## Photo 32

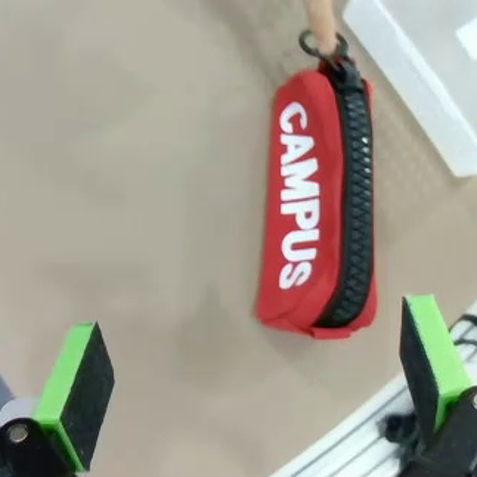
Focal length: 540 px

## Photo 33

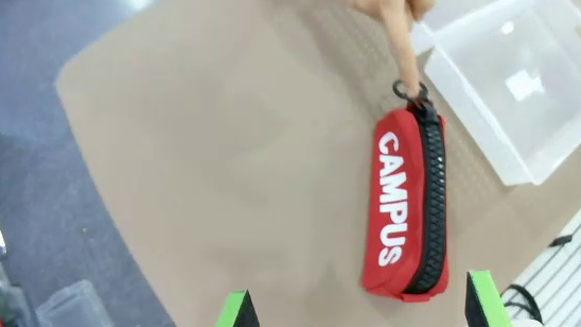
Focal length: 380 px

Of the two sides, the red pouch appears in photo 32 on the right.
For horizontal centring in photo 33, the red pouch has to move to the left.
